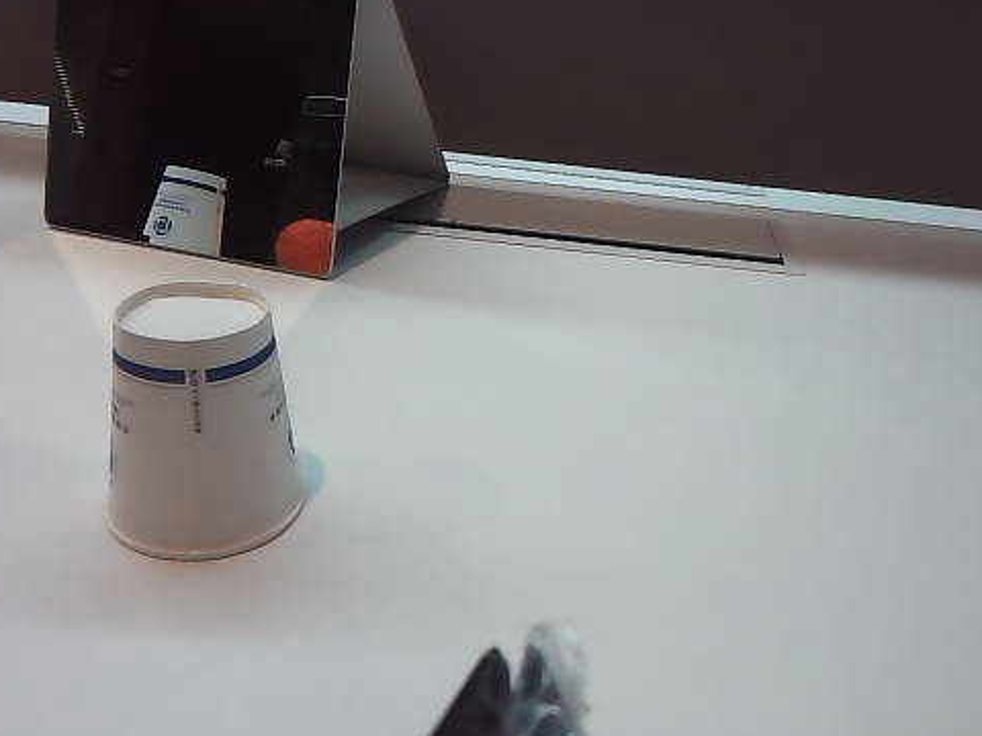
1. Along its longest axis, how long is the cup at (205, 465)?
4.0 inches
